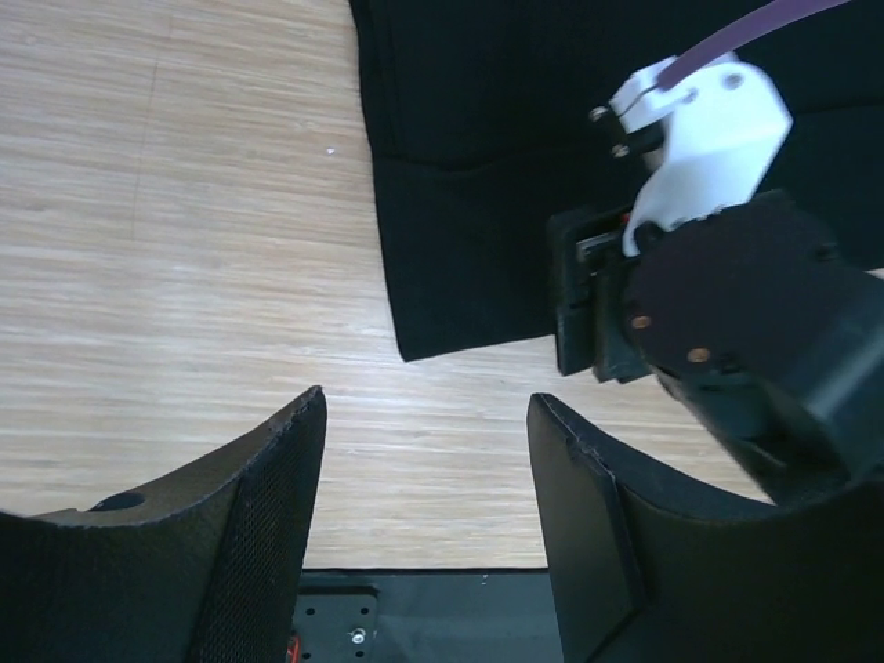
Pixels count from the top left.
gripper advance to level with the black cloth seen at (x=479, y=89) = 0.251 meters
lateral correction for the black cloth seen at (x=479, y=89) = Right
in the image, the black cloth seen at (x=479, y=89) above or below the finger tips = Above
